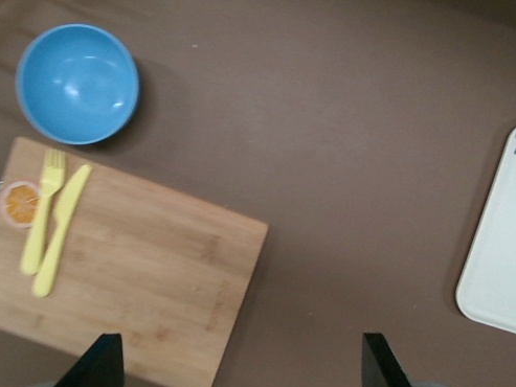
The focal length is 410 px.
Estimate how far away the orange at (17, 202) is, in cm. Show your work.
Actual size: about 5.6 cm
Endpoints: (11, 224), (24, 181)
Size in pixels = sqrt((24 - 11)^2 + (224 - 181)^2) = 45 px
Distance from the camera = focal length * actual size / size in pixels = 410 * 5.6 / 45 = 51.0 cm
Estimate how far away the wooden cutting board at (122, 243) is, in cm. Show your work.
Actual size: about 22.7 cm
Endpoints: (85, 350), (144, 180)
Size in pixels = sqrt((144 - 85)^2 + (350 - 180)^2) = 180 px
Distance from the camera = focal length * actual size / size in pixels = 410 * 22.7 / 180 = 51.7 cm
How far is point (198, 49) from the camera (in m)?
0.51
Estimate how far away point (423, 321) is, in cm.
52.1
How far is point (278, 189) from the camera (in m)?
0.51
